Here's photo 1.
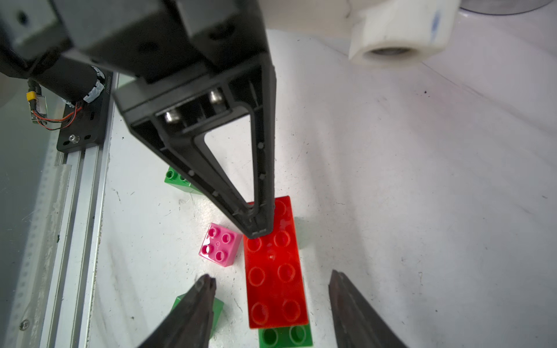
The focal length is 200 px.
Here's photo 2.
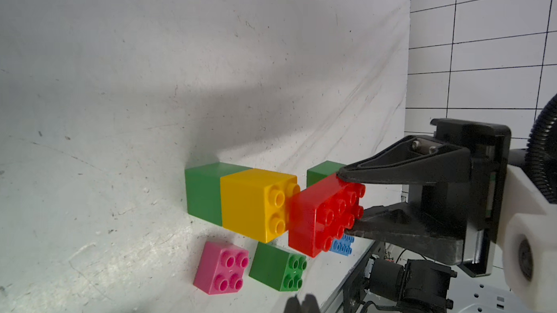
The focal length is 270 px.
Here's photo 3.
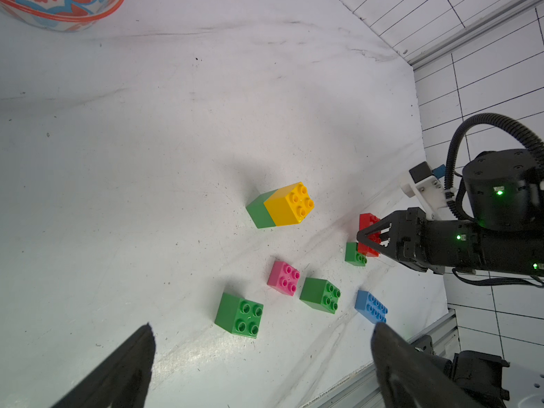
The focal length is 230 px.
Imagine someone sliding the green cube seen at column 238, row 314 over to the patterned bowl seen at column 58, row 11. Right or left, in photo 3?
Left.
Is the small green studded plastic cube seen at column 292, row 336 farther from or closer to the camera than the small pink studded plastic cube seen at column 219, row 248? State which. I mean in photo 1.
Closer.
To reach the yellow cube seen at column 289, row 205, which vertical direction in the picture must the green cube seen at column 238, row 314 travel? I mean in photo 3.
Up.
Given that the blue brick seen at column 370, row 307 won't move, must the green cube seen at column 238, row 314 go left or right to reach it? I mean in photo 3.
Right.
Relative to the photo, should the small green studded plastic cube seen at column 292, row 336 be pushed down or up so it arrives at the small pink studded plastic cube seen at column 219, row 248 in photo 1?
Up.
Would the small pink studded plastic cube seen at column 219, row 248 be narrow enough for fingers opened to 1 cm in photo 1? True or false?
False.
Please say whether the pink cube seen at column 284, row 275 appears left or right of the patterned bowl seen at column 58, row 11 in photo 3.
Right.
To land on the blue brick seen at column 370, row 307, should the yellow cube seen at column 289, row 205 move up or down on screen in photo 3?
Down.
